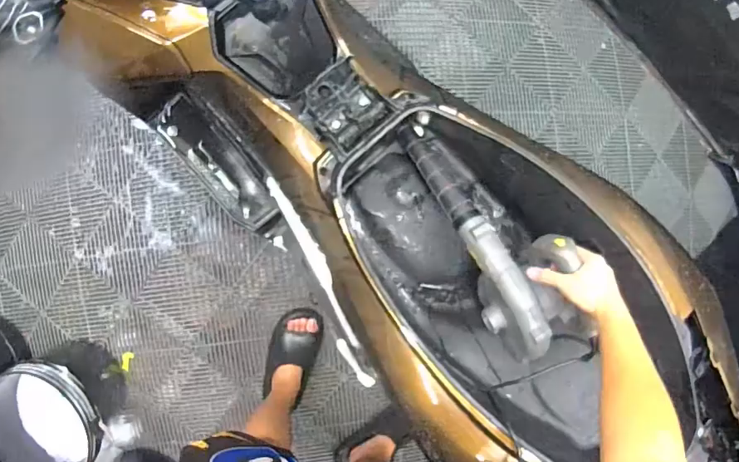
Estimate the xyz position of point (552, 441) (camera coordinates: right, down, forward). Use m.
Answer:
(0.285, 0.313, 0.699)

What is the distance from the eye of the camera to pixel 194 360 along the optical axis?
1.339 meters

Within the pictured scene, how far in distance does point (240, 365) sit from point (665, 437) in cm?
118.7

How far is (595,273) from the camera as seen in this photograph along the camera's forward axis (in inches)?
24.88

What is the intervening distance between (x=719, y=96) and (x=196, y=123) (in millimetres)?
1733

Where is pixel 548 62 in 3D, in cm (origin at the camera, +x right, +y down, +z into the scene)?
(56.2, -53.4, 148.1)

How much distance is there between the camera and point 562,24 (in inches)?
58.82

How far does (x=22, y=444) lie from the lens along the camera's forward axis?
1.009 m

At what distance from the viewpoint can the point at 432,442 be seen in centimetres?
65.5

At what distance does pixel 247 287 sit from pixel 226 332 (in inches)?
5.61

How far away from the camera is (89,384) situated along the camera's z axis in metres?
1.263

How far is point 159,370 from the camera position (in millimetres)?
1320

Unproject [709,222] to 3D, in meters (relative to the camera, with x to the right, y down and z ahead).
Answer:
(1.306, -0.062, 1.655)

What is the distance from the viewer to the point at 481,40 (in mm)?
1441

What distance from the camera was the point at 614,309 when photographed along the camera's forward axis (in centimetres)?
57.0

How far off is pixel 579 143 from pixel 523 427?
3.499 ft
